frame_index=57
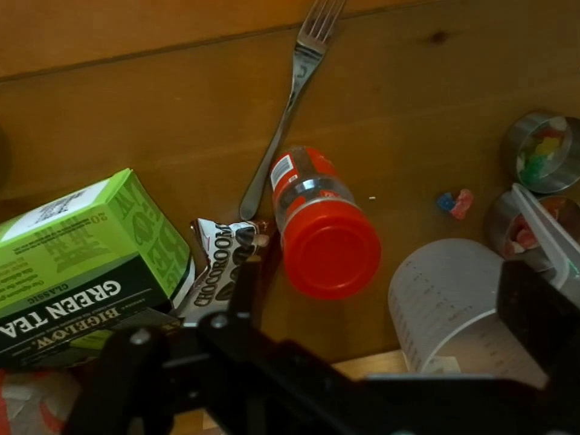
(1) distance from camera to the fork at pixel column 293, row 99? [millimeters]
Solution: approx. 338 mm
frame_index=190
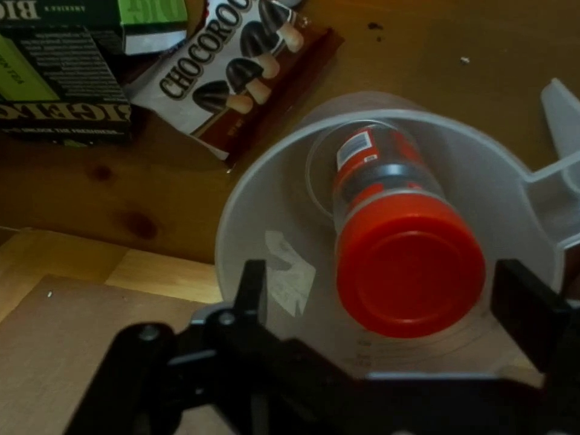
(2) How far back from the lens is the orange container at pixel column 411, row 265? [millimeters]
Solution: approx. 138 mm
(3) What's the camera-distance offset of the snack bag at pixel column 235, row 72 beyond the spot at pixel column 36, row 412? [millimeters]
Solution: approx. 35 mm
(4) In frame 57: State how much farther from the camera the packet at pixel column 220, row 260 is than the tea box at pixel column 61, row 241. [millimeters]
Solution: approx. 58 mm
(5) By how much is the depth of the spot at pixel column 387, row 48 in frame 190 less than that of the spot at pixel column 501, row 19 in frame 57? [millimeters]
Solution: 77 mm
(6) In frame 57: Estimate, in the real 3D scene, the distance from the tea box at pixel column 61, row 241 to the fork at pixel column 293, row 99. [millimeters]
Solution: approx. 190 mm
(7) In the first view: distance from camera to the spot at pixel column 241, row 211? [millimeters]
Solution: approx. 373 mm
